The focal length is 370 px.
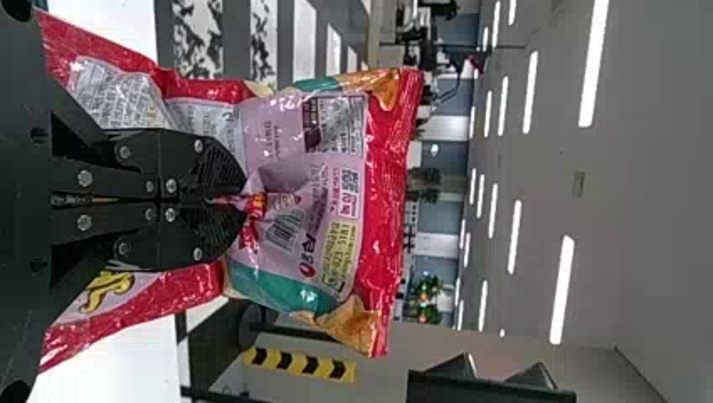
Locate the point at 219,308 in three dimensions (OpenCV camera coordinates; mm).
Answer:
(-839, 665, 2223)

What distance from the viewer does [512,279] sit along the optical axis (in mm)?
6176

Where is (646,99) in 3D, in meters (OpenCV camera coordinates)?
(2.145, -0.742, 2.672)

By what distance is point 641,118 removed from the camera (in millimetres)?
2714

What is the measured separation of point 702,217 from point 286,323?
2939 millimetres

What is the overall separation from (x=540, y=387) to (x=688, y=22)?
8.112 ft

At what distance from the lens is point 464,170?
1487.9 centimetres

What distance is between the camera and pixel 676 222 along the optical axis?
2.26m

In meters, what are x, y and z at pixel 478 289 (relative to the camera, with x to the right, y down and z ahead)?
(3.090, 2.288, 9.237)

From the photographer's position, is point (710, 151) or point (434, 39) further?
point (434, 39)

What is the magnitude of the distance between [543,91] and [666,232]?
3.42 m

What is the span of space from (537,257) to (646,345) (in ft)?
8.29

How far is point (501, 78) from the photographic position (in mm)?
8616

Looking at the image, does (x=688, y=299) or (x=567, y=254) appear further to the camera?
(x=567, y=254)

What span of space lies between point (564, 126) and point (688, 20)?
78.33 inches

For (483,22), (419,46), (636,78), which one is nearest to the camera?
(636,78)

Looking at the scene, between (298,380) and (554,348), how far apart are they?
1947 millimetres

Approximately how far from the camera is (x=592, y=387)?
91.77 inches

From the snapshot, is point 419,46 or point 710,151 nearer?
point 710,151

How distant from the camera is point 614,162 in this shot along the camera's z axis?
9.975 feet

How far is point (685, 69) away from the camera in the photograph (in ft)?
7.56

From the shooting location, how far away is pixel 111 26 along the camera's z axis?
0.52 m

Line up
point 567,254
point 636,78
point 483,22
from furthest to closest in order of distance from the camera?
point 483,22 > point 567,254 > point 636,78
